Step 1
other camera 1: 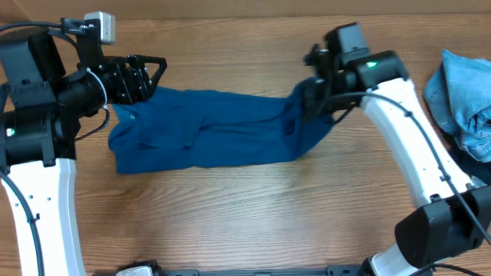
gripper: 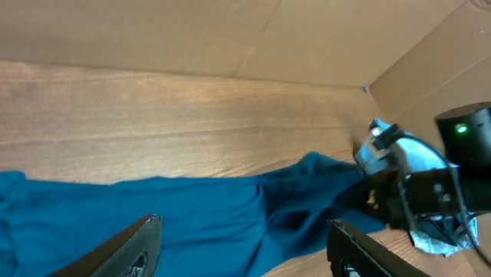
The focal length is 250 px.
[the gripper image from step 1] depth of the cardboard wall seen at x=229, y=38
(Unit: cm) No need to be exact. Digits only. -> 57
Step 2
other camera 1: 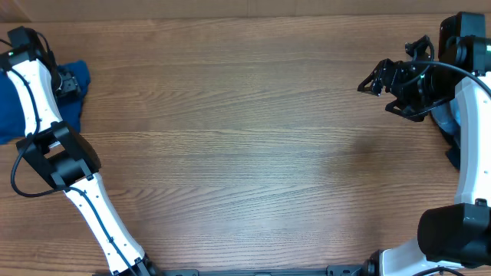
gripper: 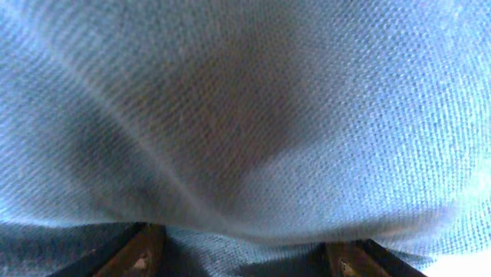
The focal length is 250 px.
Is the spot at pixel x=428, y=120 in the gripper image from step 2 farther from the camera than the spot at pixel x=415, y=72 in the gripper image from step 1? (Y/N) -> N.
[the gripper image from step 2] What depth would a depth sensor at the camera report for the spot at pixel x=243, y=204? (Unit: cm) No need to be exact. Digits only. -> 7
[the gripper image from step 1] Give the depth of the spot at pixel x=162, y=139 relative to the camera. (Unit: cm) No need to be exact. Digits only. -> 51
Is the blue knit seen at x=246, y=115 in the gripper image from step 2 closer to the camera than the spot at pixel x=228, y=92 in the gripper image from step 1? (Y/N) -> Y.
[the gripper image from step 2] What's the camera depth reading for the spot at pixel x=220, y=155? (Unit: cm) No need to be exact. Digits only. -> 7
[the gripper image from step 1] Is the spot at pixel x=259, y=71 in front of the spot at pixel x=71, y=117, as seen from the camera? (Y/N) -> N.
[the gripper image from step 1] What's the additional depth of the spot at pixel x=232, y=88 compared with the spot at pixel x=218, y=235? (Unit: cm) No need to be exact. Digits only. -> 22
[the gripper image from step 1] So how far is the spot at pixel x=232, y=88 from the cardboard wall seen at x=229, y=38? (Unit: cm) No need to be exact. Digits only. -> 14
